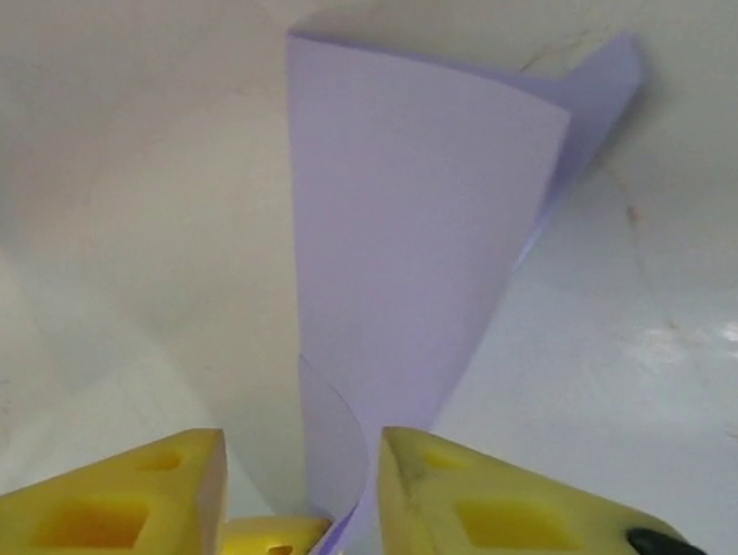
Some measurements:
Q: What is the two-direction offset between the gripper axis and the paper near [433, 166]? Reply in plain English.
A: That's 3.0 cm to the right and 2.0 cm up.
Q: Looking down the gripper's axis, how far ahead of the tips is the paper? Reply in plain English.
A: I'd say 7.0 cm.
